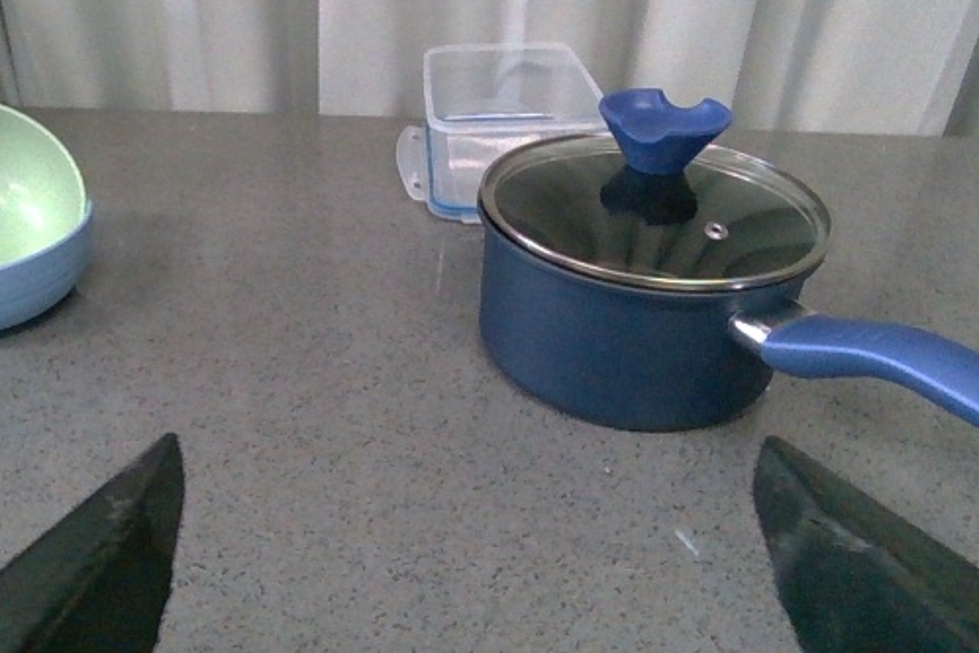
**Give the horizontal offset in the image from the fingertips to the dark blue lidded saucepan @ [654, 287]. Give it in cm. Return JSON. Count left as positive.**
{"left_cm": -10.5}

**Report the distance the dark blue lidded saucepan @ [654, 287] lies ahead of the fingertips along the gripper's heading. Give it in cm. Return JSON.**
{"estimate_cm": 21.3}

